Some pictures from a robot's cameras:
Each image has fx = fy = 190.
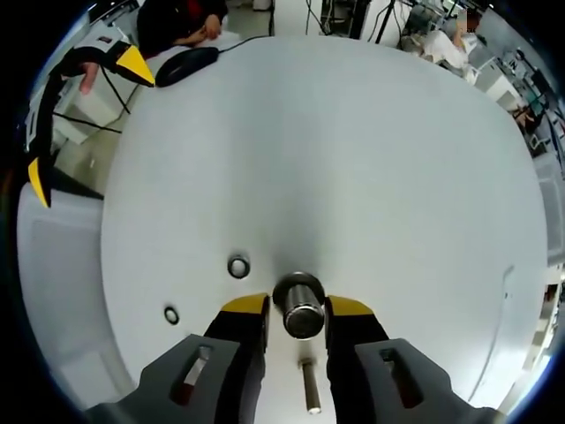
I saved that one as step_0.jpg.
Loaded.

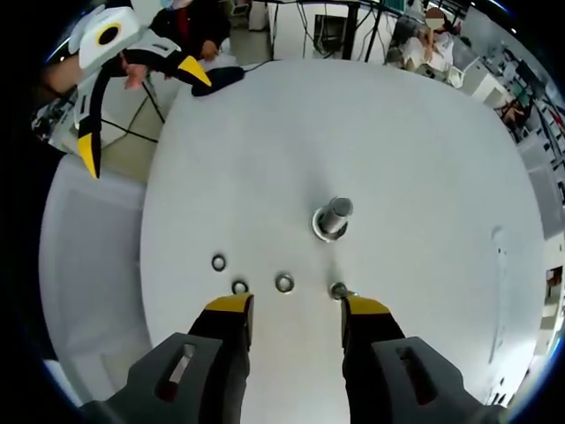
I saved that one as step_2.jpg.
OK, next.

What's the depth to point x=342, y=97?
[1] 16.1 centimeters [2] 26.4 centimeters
2
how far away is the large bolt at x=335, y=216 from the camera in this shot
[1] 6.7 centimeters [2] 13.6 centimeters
2
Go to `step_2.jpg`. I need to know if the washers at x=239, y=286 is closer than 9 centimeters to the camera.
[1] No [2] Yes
1
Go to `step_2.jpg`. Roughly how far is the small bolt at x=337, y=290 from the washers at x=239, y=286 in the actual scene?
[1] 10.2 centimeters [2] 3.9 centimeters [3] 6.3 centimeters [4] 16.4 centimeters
1
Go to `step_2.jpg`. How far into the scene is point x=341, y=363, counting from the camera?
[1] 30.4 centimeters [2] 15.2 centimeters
2
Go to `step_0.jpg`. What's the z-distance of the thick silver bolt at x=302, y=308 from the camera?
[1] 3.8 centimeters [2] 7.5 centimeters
2
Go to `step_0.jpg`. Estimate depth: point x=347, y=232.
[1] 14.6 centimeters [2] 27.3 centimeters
1
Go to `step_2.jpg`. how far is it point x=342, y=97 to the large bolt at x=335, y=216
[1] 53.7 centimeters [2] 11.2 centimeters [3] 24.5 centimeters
3
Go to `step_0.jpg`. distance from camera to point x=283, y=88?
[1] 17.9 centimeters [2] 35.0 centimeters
1
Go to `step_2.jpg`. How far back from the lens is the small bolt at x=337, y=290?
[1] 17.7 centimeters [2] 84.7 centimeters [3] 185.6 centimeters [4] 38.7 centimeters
1
